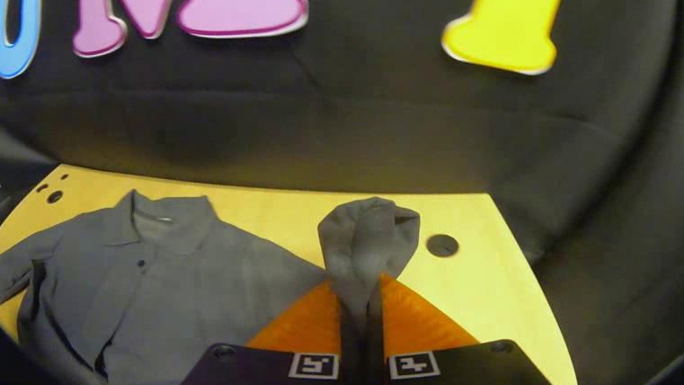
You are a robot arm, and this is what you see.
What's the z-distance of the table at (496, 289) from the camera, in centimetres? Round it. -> ~35 centimeters.
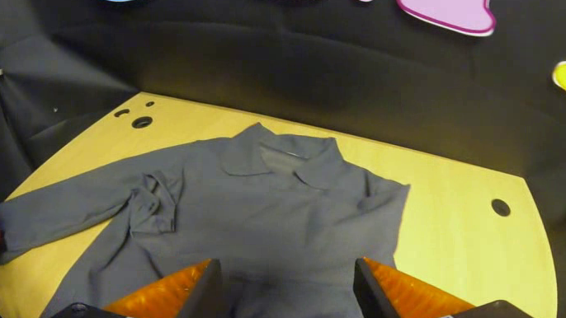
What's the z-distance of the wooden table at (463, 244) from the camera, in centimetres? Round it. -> ~36 centimeters.
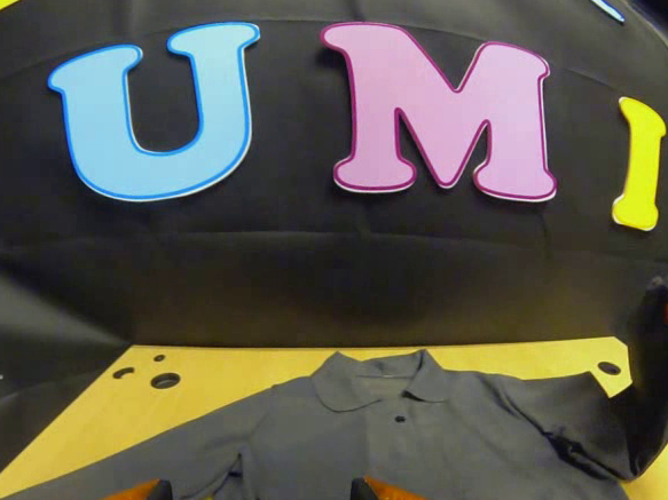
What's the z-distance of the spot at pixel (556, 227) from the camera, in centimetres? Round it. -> ~56 centimeters.
